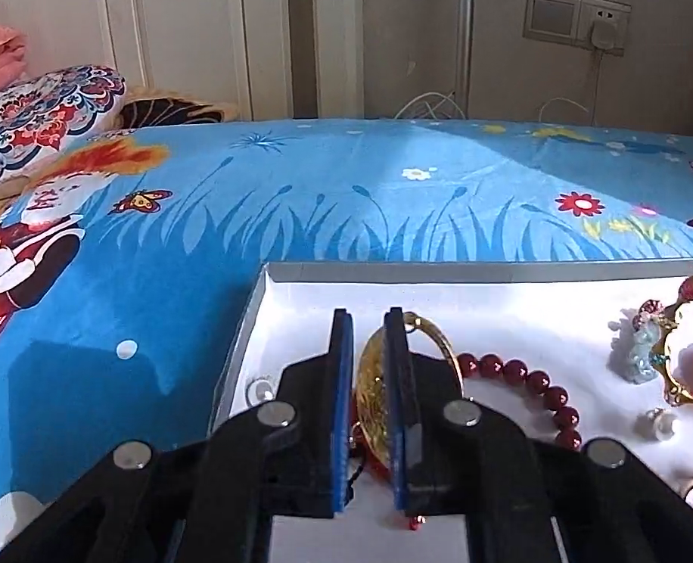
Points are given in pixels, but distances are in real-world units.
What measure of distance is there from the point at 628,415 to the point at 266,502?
18.7 cm

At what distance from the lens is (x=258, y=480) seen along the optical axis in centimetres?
6.8

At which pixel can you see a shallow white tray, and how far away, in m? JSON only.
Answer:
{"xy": [286, 276], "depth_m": 0.235}

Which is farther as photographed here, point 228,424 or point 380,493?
point 380,493

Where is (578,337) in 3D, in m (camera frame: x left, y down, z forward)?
(-0.118, 0.032, 0.220)

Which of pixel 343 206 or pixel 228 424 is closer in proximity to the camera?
pixel 228 424

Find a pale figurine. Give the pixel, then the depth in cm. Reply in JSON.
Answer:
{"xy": [641, 356], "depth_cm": 19.6}

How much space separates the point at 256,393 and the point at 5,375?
15.7cm

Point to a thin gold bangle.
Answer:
(433, 340)

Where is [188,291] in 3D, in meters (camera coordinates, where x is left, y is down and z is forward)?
(0.093, 0.008, 0.263)

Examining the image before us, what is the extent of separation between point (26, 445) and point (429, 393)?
20.9cm

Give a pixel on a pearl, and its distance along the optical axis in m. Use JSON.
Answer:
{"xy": [660, 424], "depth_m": 0.173}

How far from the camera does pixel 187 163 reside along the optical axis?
0.356m

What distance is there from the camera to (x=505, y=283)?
0.230m

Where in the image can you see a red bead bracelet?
(528, 382)

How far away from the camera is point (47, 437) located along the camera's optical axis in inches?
7.44

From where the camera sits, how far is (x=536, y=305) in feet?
0.753

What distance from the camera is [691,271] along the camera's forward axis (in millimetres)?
220

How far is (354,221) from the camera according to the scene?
310 millimetres

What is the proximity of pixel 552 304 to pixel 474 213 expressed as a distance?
0.343 feet

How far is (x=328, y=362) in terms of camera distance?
0.103m

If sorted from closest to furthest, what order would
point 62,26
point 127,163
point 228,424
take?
point 228,424
point 127,163
point 62,26
